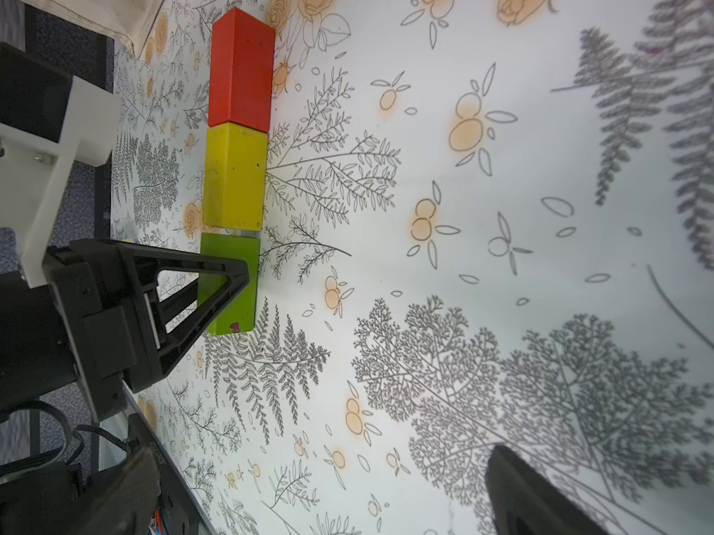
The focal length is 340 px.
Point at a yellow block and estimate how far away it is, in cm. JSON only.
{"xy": [236, 161], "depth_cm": 21.1}
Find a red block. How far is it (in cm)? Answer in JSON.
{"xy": [242, 39], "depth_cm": 20.3}
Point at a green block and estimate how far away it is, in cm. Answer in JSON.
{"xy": [232, 247], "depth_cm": 22.1}
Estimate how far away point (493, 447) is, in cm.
12.4
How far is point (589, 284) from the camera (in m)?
0.104
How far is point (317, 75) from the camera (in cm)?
18.8
